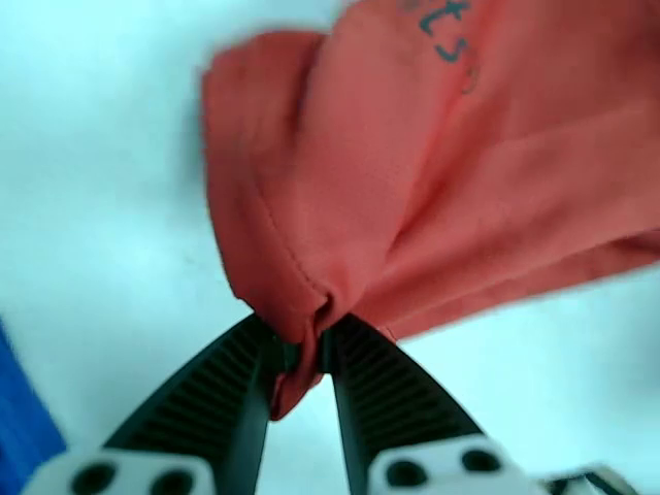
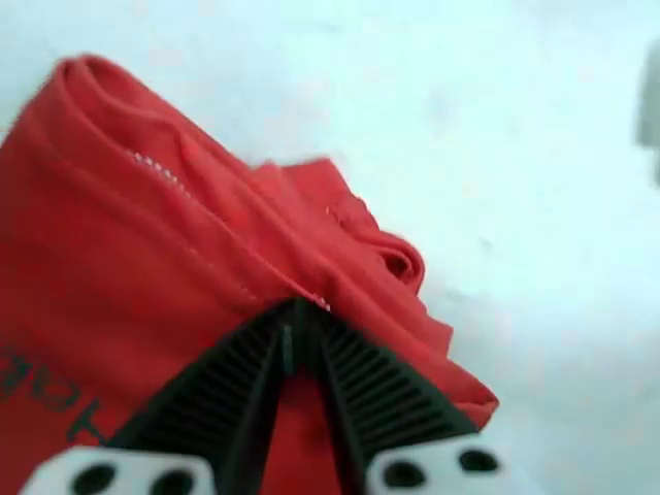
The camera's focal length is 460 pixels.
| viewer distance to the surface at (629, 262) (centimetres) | 14.0 |
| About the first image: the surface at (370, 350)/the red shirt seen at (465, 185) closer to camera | surface at (370, 350) |
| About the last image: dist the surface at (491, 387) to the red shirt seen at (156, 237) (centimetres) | 11.6 |
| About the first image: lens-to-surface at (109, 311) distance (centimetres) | 21.5 |
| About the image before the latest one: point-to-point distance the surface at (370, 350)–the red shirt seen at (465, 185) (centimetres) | 8.8 |
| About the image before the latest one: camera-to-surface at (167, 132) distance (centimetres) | 18.3 |
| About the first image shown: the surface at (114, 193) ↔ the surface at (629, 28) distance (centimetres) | 20.2 |
